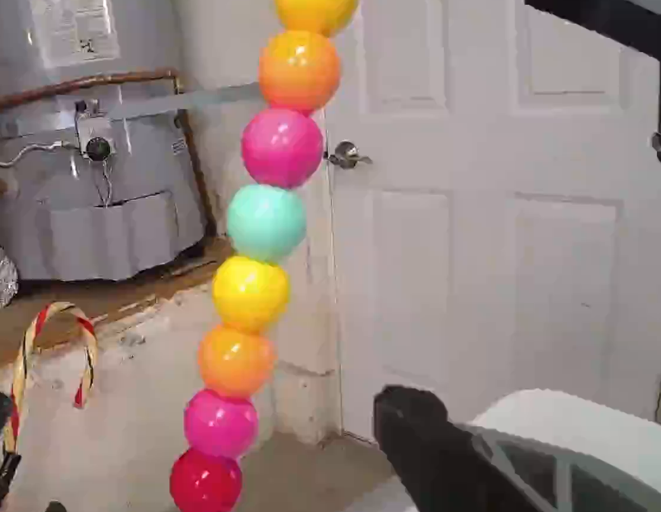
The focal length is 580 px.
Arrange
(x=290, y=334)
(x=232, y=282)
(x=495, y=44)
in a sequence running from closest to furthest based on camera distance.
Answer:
(x=232, y=282) → (x=495, y=44) → (x=290, y=334)

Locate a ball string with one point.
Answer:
[286,138]

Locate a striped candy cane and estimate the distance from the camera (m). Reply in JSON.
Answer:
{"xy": [21, 368], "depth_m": 0.901}

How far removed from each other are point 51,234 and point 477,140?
1.003 m

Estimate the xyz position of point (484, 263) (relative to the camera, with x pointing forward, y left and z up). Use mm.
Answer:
(1384, -352, -16)

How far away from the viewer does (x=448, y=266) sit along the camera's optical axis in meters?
1.440

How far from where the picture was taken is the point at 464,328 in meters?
1.460

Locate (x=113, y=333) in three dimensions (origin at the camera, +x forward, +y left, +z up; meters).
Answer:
(1.243, 0.477, -0.177)

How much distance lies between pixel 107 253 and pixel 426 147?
782mm

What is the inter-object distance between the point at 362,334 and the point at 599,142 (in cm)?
76.7

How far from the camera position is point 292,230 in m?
0.121

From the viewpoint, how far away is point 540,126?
1.229m

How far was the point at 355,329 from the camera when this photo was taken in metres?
1.654

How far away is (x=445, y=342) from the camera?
1.501m

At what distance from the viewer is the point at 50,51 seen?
120.9 centimetres

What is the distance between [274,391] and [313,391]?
5.54 inches

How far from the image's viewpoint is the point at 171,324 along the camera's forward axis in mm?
1391

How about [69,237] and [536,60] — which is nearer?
[536,60]

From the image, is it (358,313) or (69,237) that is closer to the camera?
(69,237)
